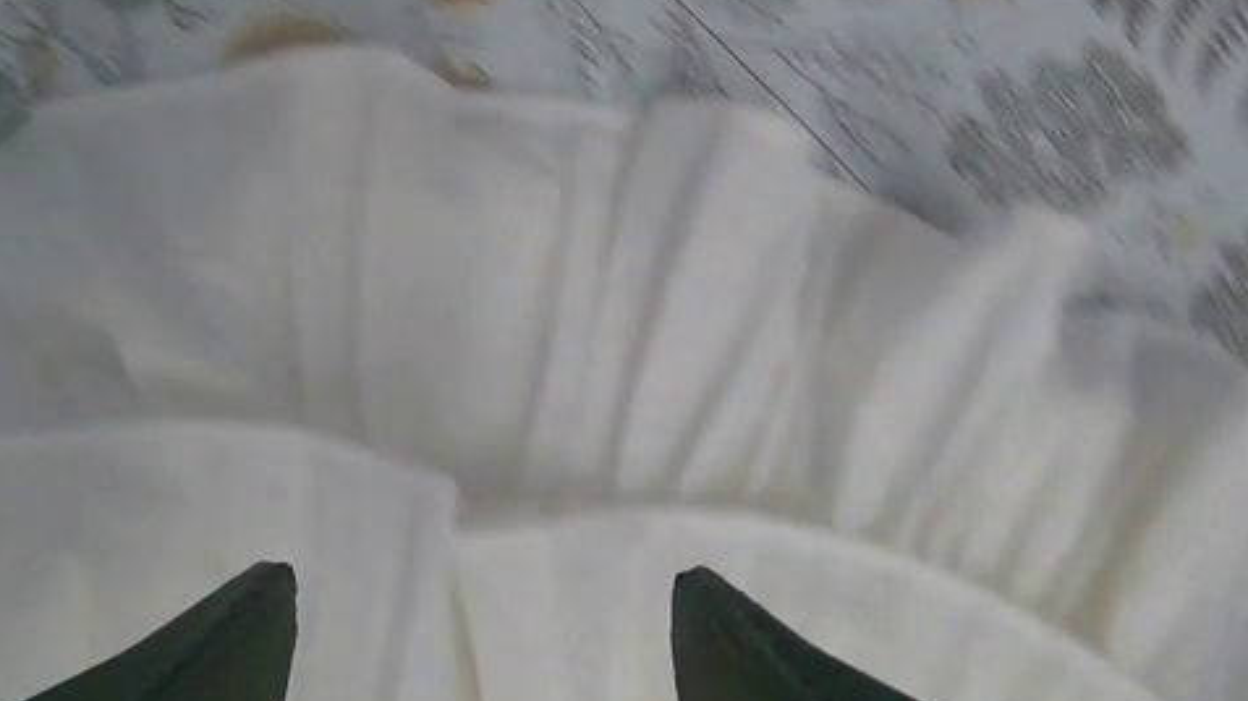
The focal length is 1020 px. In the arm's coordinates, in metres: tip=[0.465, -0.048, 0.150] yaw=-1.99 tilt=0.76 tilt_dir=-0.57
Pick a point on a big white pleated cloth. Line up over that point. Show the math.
Big white pleated cloth: at (493, 364)
Spot straight below the gripper: (430, 490)
Error right in the image ~ 0.019 m
Error up in the image ~ 0.028 m
Image right, in the arm's axes = (cos(yaw), sin(yaw)) = (cos(-1.99), sin(-1.99)) = (-0.407, -0.913)
Image up, in the arm's axes = (-sin(yaw), cos(yaw)) = (0.913, -0.407)
Move = error right * image right + error up * image up = 0.019 * (-0.407, -0.913) + 0.028 * (0.913, -0.407) = (0.018, -0.029) m
Target = tip + move = (0.465, -0.048) + (0.018, -0.029) = (0.483, -0.077) m
Length of the move = sqrt(0.018**2 + (-0.029)**2) = 0.034 m
Already lined up (within 0.02 m)? 0.034 >= 0.02, so no
